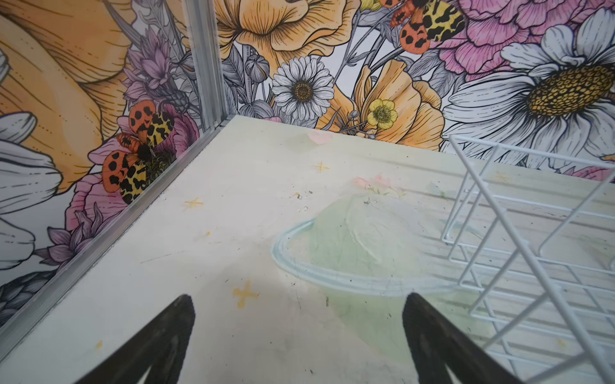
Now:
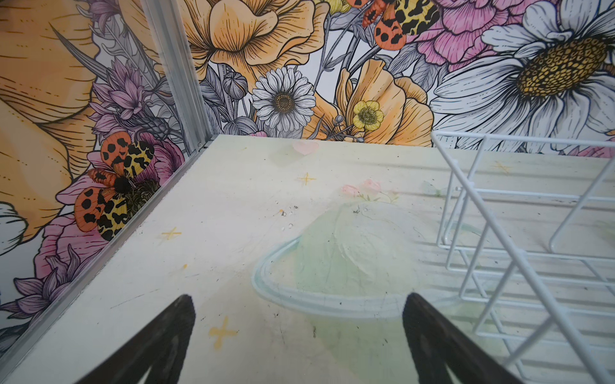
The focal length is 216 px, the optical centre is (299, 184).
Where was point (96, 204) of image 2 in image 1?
[121, 167]
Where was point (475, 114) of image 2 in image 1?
[484, 125]
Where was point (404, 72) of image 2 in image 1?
[423, 76]
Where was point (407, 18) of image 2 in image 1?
[434, 24]
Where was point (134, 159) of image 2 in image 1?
[156, 129]
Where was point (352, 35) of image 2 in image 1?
[378, 33]
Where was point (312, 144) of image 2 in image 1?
[326, 135]
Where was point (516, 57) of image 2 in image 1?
[530, 75]
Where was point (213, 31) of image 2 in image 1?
[243, 12]
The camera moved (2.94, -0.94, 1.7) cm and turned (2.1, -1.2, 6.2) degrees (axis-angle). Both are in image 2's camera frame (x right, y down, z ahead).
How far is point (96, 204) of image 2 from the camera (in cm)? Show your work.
In image 1: (121, 167)
Lens distortion: small
Without the rotation = (121, 167) rotated by (-2.1, 1.2, -6.2) degrees = (128, 194)
Disparity in x = 128 - 96 = 32 px
Pixels from centre = 128 - 299 = -171 px
Depth = (focal length * move right - pixels from centre * move ahead) / disparity = (216 * 2.94 - (-171) * 1.7) / 32 = (635.04 - (-290.7)) / 32 = 925.74 / 32 = 28.9 cm
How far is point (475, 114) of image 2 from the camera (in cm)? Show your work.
In image 1: (484, 125)
Lens distortion: small
Without the rotation = (484, 125) rotated by (-2.1, 1.2, -6.2) degrees = (483, 113)
Disparity in x = 483 - 475 = 8 px, too small to triangulate
Depth by eye: about 39.4 cm
